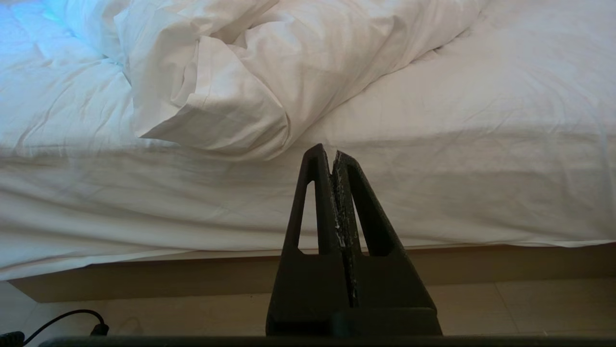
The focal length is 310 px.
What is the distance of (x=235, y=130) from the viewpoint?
0.323 m

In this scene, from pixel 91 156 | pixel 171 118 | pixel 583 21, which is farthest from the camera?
pixel 583 21

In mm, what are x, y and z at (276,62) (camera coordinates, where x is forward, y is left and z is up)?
(345, 36, 124)

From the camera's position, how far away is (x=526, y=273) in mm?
788

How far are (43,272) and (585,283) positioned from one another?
1218mm

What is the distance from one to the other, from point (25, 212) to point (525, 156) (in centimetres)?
76.3

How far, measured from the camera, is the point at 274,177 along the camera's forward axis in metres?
0.456

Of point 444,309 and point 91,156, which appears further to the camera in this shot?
point 444,309

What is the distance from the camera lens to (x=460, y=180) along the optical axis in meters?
0.455

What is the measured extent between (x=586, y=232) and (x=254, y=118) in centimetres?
62.5

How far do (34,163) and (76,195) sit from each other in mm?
68

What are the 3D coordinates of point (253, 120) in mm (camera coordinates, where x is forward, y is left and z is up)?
(321, 58, 56)

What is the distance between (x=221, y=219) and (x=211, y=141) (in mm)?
207

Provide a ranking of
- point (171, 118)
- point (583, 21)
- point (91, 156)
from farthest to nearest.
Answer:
1. point (583, 21)
2. point (91, 156)
3. point (171, 118)

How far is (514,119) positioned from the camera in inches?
16.75

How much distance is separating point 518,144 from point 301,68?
321 millimetres

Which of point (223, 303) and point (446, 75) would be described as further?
point (223, 303)

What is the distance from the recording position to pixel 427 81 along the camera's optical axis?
0.460 metres

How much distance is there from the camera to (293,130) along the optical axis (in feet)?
1.160

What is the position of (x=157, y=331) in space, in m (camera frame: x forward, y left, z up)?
(0.765, 0.375, -0.385)

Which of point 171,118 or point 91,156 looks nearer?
point 171,118

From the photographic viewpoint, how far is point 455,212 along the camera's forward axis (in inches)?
19.38

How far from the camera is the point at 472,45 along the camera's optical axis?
550 mm
